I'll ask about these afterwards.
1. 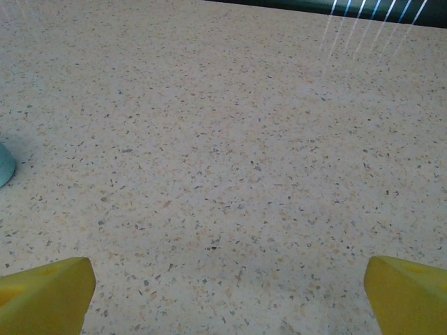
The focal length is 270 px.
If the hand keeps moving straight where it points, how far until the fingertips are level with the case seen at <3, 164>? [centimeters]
9.5
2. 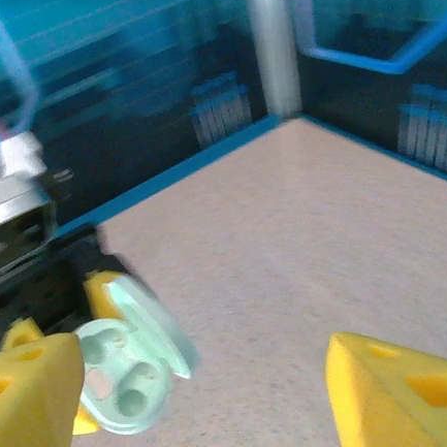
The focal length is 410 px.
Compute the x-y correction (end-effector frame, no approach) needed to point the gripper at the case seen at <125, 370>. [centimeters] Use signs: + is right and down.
[-3.7, +8.6]
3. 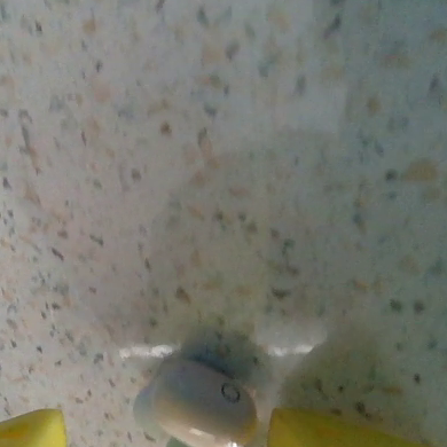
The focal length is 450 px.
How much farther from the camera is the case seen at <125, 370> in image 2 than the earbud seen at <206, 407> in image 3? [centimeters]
11.0
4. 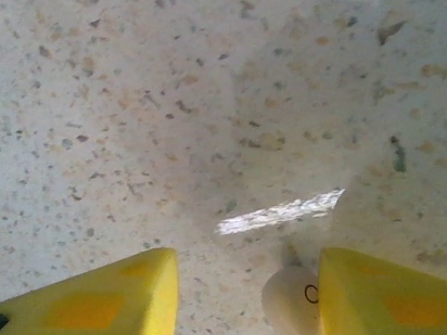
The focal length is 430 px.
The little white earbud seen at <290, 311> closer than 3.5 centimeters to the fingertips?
yes
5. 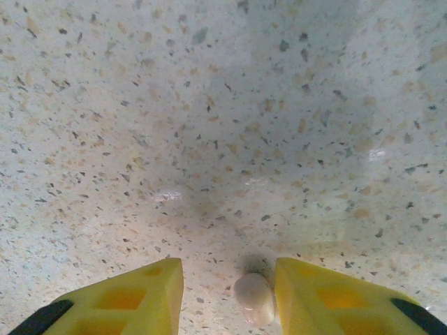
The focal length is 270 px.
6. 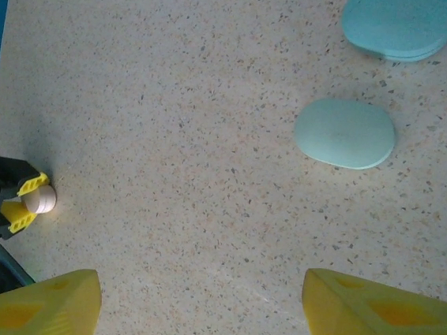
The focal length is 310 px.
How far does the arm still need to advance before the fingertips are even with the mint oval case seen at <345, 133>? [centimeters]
11.0
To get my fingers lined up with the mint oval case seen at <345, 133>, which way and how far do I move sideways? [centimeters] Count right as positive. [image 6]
+8.8
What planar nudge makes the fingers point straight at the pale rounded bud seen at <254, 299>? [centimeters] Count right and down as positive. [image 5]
[+0.9, +1.3]
